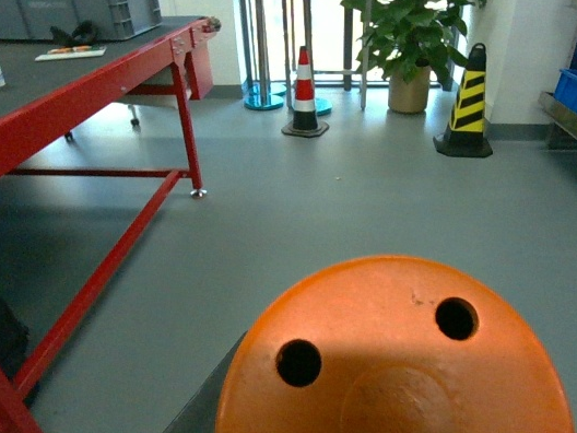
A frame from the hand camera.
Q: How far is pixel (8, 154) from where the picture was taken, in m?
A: ~1.022 metres.
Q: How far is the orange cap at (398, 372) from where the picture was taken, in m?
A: ~0.076 metres.
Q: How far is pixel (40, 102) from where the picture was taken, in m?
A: ~1.141 metres.
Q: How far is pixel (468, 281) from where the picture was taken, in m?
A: ~0.083 metres.
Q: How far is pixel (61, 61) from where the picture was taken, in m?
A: ~1.516 metres.
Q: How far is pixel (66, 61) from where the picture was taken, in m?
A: ~1.514 metres.
